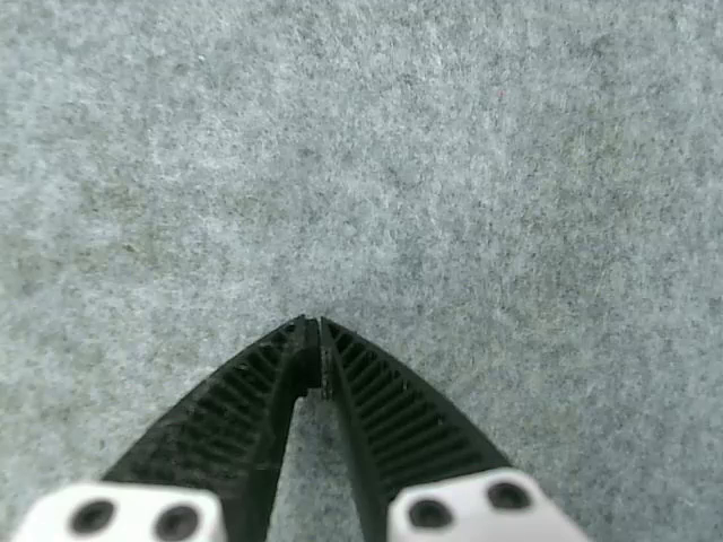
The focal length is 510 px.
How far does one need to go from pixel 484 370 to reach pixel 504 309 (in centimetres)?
1.7

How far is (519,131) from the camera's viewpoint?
0.465 ft

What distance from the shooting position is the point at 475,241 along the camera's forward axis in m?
0.14

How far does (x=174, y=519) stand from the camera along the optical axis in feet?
0.24

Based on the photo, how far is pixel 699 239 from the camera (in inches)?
5.63

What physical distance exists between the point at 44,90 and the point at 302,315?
0.09 metres

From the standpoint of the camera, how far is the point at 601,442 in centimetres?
13.7

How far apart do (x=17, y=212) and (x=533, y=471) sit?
149 mm

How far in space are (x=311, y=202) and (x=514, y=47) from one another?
7.1 centimetres

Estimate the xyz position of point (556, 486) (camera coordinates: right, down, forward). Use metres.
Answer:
(0.053, 0.059, 0.136)

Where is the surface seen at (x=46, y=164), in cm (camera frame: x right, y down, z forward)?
(-7.9, -2.6, 13.3)

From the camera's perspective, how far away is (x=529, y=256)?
0.458ft

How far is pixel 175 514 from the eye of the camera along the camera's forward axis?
7.3 cm

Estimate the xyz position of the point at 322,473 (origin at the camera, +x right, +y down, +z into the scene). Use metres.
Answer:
(-0.008, 0.054, 0.133)

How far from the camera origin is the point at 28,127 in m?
0.13

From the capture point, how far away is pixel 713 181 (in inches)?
5.67

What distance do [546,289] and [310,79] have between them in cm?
8.5

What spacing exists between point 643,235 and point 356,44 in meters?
0.10
